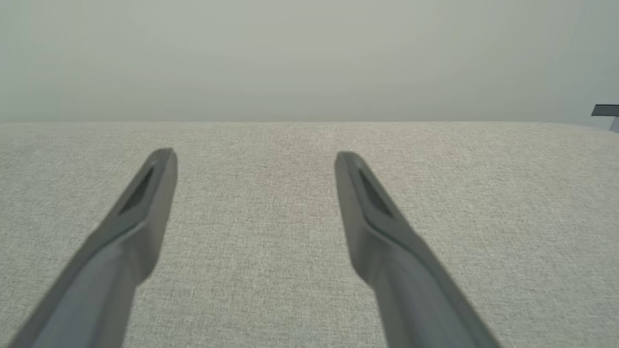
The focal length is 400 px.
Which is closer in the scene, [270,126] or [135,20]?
[270,126]

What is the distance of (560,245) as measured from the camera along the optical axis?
32.3 centimetres

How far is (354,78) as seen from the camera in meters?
0.64

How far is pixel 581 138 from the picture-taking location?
46.2 centimetres

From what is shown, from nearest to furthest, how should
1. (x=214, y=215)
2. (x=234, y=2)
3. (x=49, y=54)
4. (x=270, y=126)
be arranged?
(x=214, y=215), (x=270, y=126), (x=234, y=2), (x=49, y=54)

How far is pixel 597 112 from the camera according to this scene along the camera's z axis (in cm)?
65.9

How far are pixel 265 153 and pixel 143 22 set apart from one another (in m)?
0.36

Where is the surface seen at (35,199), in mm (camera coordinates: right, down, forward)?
(-248, 25, 333)

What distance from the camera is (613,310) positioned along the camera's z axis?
0.28 m

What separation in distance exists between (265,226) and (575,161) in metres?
0.30

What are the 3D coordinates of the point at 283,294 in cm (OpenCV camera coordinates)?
(-1.8, 7.8, 27.3)

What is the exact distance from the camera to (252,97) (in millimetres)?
667

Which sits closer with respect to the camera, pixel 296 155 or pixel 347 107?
pixel 296 155

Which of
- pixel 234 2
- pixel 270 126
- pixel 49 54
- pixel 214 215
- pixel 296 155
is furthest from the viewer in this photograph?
pixel 49 54

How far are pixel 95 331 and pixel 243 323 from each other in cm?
20.4

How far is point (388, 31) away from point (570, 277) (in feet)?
1.32

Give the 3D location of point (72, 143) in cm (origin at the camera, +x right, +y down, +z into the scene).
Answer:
(-26.6, -3.1, 41.5)

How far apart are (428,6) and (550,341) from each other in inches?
17.56

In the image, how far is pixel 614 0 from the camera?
21.81 inches

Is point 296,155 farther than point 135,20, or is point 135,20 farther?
point 135,20

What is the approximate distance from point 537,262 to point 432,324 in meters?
0.28

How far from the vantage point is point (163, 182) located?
0.310 ft

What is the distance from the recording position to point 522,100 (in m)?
0.65
